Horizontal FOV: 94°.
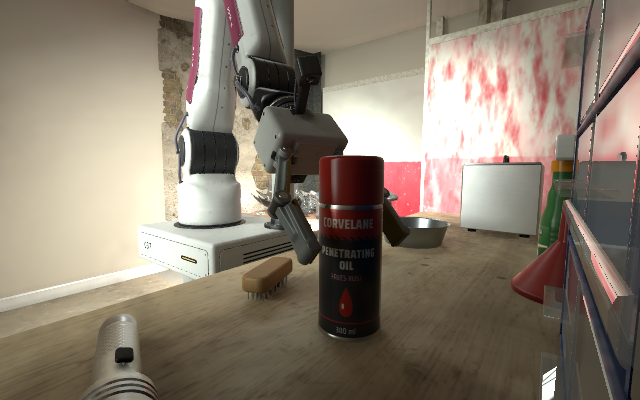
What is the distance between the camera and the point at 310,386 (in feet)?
0.74

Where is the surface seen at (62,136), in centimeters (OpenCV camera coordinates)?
(-202.2, -49.9, 235.8)

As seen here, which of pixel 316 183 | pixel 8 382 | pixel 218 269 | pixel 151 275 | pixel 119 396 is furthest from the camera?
pixel 316 183

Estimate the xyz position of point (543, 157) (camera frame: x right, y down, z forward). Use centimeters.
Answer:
(146.8, -27.9, 197.2)

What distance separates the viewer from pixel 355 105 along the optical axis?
3522mm

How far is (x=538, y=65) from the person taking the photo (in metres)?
1.95

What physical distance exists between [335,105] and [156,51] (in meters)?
1.95

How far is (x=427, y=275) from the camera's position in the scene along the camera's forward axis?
0.47 meters

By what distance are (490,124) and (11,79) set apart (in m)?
3.41

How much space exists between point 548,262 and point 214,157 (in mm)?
635

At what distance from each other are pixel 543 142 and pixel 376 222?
223.3 cm

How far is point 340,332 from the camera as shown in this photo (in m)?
0.28

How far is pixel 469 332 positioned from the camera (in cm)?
30.3

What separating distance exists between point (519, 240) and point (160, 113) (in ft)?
10.35

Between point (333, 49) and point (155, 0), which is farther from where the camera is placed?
point (333, 49)

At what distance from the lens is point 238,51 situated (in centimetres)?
44.1

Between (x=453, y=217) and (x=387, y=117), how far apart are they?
2.44 m

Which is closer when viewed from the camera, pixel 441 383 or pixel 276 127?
pixel 441 383

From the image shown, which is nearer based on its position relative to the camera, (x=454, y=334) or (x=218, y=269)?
(x=454, y=334)

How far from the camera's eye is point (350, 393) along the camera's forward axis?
219 millimetres

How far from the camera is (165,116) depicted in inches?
116.93

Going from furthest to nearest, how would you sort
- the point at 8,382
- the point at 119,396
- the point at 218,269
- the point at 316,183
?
the point at 316,183 > the point at 218,269 > the point at 8,382 > the point at 119,396

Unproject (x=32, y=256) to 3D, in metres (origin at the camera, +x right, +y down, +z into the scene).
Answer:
(-2.166, 0.426, 2.262)
